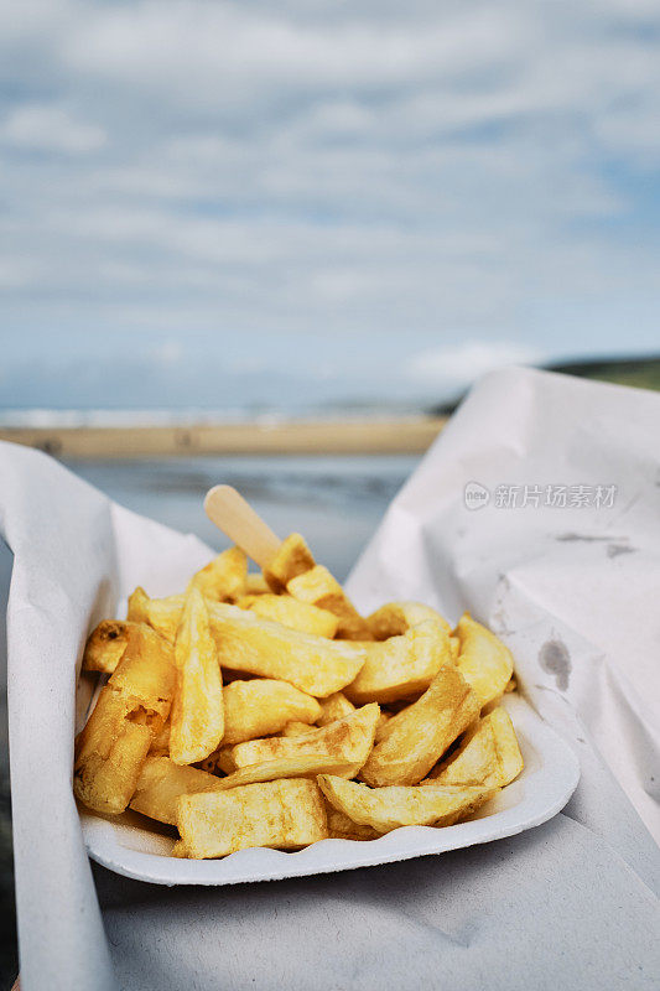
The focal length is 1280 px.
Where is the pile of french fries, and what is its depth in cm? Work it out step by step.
Position in the image: (290, 712)
Edges: (97, 705), (509, 720)
Apparent size = √((509 - 97)² + (720 - 705)²) = 412 px
Physical size ≈ 15.3 cm
Depth = focal length × physical size / apparent size = 1280 × 15.3 / 412 = 47.5 cm
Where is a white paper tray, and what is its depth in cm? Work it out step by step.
Position in the image: (344, 855)
Edges: (99, 862), (575, 784)
Apparent size = √((575 - 99)² + (862 - 784)²) = 482 px
Physical size ≈ 16.0 cm
Depth = focal length × physical size / apparent size = 1280 × 16.0 / 482 = 42.5 cm
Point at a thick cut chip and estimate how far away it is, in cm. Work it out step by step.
Position in the image: (125, 721)
Edges: (93, 808), (157, 634)
Apparent size = √((157 - 93)² + (808 - 634)²) = 185 px
Physical size ≈ 6.6 cm
Depth = focal length × physical size / apparent size = 1280 × 6.6 / 185 = 45.7 cm
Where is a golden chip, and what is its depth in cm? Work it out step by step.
Position in the image: (401, 803)
Edges: (327, 799), (492, 797)
Apparent size = √((492 - 327)² + (799 - 797)²) = 165 px
Physical size ≈ 5.6 cm
Depth = focal length × physical size / apparent size = 1280 × 5.6 / 165 = 43.4 cm
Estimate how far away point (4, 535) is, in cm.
49.9
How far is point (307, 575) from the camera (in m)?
0.56
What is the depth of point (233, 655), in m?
0.49
